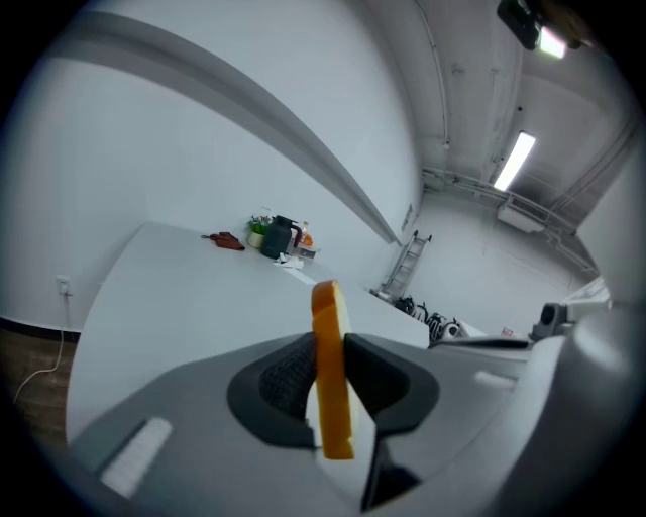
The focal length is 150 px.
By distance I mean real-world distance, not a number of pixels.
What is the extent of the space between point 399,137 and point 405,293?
294.2 cm

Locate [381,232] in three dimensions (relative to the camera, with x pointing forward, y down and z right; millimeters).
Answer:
(2244, -397, 866)

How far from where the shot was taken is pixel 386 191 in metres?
1.58

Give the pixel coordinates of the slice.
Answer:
(329, 353)

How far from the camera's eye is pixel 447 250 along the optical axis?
2.77 meters

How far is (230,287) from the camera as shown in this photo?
1.124 feet

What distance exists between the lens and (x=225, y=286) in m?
0.34

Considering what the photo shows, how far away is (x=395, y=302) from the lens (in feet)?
9.15

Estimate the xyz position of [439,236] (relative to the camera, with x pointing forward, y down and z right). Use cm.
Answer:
(288.5, -48.1, 253.6)

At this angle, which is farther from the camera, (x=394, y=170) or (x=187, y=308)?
(x=394, y=170)

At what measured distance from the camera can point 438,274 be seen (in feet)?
9.27

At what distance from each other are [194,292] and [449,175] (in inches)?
144.10

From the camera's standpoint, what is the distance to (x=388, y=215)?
187.1 centimetres

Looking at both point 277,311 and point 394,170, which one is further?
point 394,170

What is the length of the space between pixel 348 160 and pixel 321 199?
0.35 metres

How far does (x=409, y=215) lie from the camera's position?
269.6cm

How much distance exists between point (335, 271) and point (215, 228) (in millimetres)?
1262

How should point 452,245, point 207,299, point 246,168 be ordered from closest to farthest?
point 207,299 < point 246,168 < point 452,245
